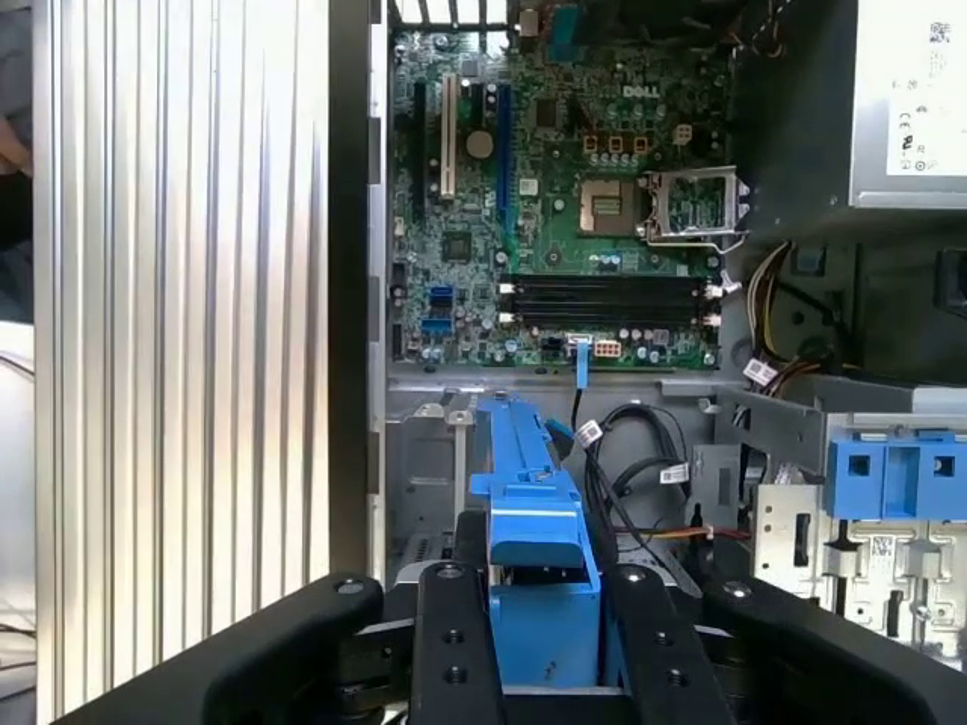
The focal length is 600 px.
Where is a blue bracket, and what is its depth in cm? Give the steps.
Pixel: (887, 479)
Edges: (895, 438), (895, 518)
Size in the image = 518 - 438 = 80 px
Physical size ≈ 4.1 cm
Depth = focal length × physical size / size in the image = 600 × 4.1 / 80 = 30.8 cm
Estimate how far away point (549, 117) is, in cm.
43.4
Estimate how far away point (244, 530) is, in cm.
47.2
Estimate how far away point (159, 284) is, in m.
0.464
